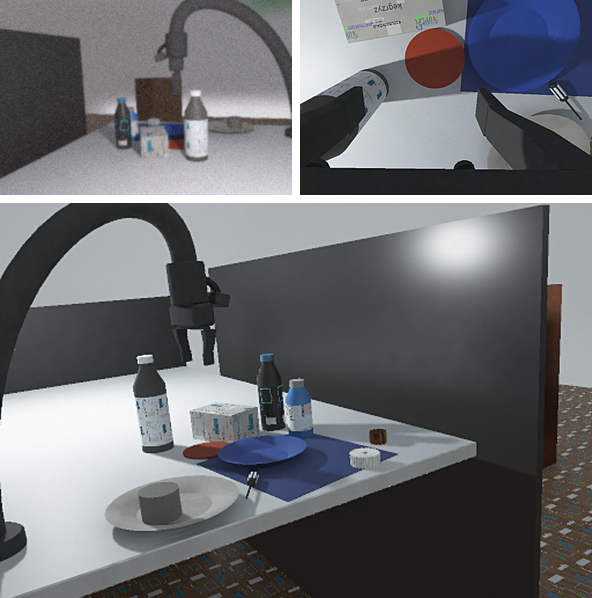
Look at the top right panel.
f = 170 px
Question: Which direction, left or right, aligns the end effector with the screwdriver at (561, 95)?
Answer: The screwdriver at (561, 95)? right.

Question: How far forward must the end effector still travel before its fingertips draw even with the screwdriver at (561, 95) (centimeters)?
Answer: Estimated 15.7cm.

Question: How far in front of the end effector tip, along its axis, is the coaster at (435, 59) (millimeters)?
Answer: 172mm from the fingertips.

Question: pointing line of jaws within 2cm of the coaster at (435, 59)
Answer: Yes.

